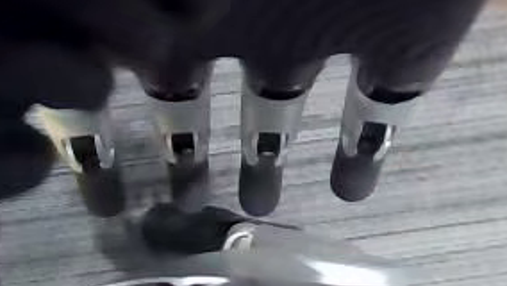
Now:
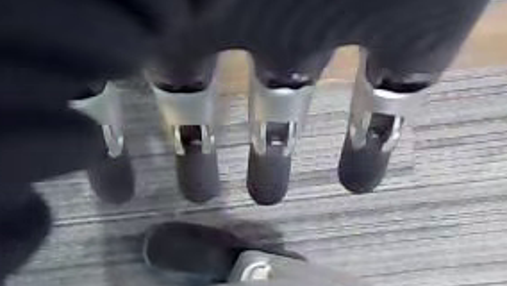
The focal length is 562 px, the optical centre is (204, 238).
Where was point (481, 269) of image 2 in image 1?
[458, 209]
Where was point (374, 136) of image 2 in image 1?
on the gripper
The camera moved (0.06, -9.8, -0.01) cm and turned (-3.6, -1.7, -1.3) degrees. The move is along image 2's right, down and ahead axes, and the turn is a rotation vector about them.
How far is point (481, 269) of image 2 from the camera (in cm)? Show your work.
Match in image 1: (458, 209)
Lens distortion: small
Corrected for the turn = (458, 209) rotated by (3.6, 1.7, 1.3) degrees = (481, 179)
Disparity in y = 179 - 269 = -90 px
Pixels from centre = 179 - 238 = -59 px
Depth = (focal length * move down - pixels from centre * move ahead) / disparity = (562 * (-9.8) - (-59) * (-0.01)) / (-90) = (-5507.6 - 0.59) / (-90) = -5508.19 / (-90) = 61.2 cm
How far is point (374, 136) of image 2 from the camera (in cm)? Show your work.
Match in image 1: it moves with the camera, so can't triangulate
Depth by eye ~ 17.1 cm
